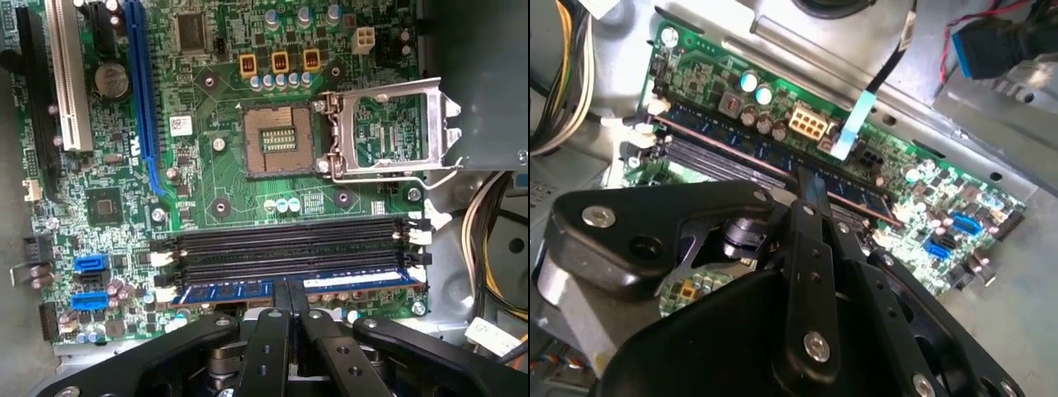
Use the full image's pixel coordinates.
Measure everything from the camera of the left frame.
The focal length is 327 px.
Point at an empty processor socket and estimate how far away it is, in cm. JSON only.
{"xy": [278, 140], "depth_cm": 19.6}
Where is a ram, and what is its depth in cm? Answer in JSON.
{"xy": [257, 289], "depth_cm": 18.4}
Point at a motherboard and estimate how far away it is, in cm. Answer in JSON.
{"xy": [214, 199], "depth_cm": 20.0}
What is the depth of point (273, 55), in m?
0.185
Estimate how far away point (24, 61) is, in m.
0.186
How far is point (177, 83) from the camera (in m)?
0.194
